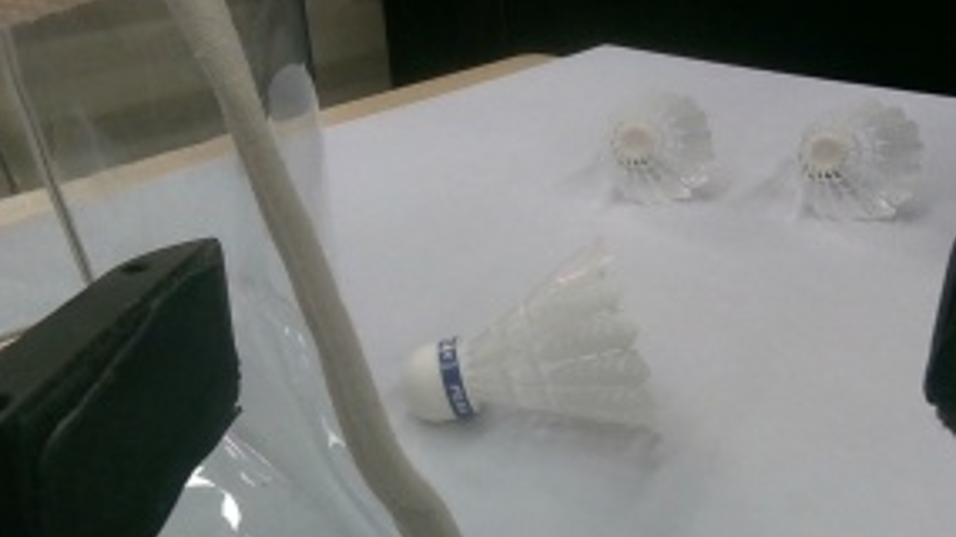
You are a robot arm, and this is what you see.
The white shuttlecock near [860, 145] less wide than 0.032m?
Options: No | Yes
No
